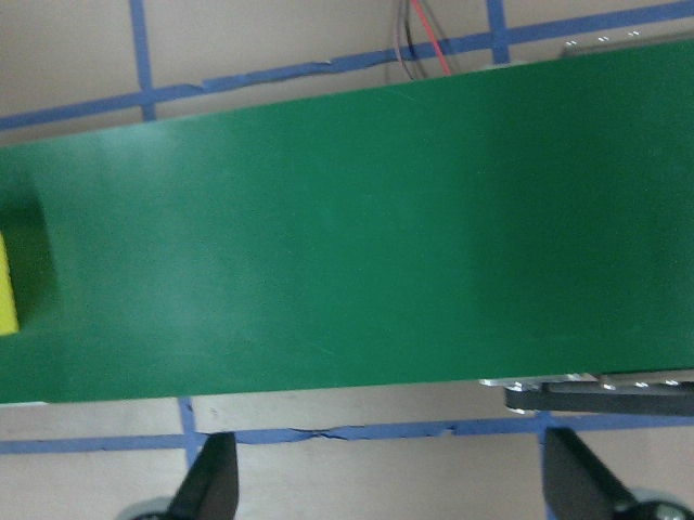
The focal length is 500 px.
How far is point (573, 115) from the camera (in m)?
0.24
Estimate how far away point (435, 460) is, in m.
0.33
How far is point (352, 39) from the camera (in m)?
0.32
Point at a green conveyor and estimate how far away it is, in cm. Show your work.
Location: (483, 224)
Endpoints: (340, 95), (355, 384)
Span in the image = sqrt((355 - 340)^2 + (384 - 95)^2) = 289 px
Real span: about 14.9 cm
Depth = focal length * real span / span in the image = 500 * 14.9 / 289 = 25.8 cm
